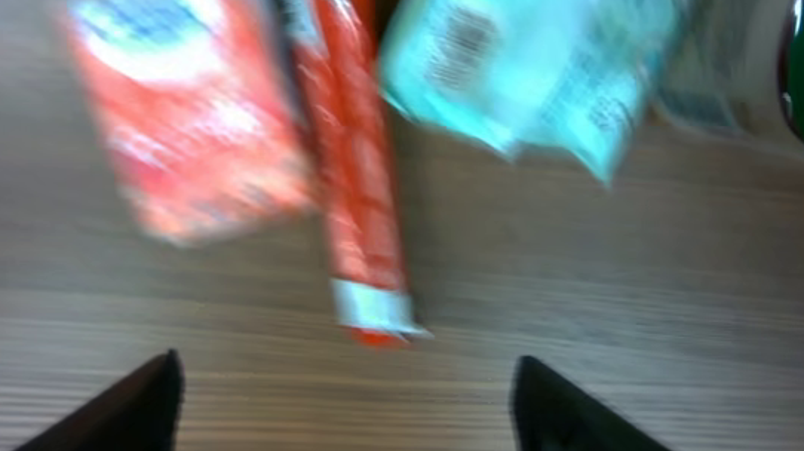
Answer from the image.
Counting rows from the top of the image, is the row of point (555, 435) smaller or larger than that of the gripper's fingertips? larger
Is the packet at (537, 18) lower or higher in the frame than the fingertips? higher
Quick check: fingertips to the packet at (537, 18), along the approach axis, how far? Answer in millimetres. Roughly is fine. 73 mm
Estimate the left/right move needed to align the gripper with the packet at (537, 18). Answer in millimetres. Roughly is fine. right: 53 mm
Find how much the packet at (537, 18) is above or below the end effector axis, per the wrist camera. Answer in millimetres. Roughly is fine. up: 62 mm
